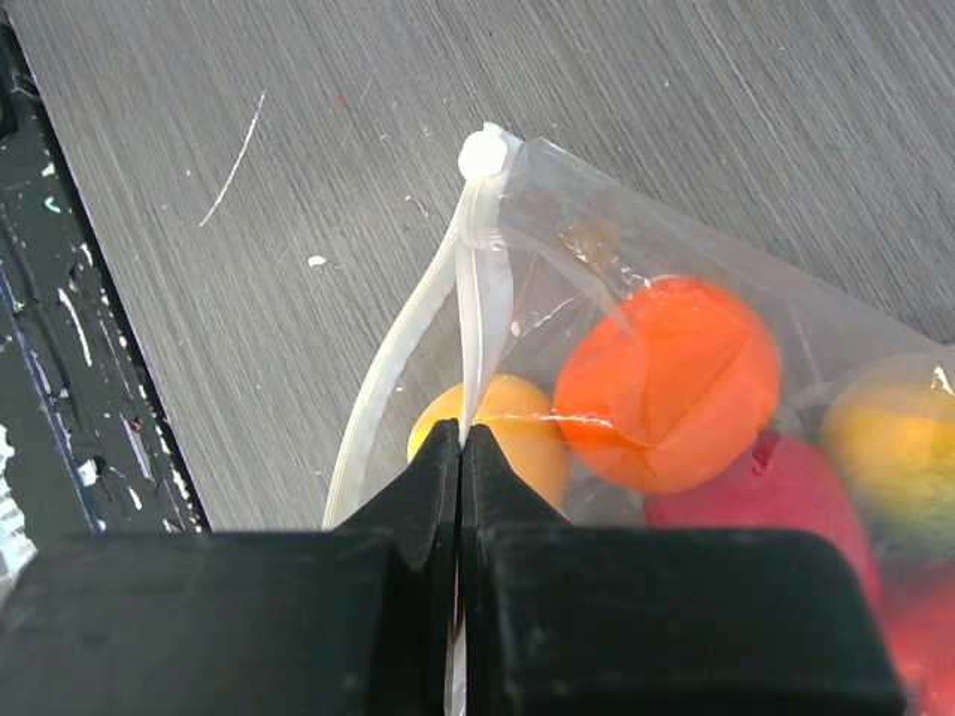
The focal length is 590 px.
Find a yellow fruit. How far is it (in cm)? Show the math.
Location: (890, 425)
Edge pixels: (887, 364), (887, 525)
Apparent size = 525 − 364 = 161 px
Actual size ≈ 6.6 cm
Depth = focal length × actual size ÷ apparent size = 590 × 6.6 ÷ 161 = 24.2 cm
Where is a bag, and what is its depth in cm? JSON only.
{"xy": [664, 376], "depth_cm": 20.2}
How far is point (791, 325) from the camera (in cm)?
25.0
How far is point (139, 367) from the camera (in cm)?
32.3
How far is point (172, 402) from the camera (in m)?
0.318
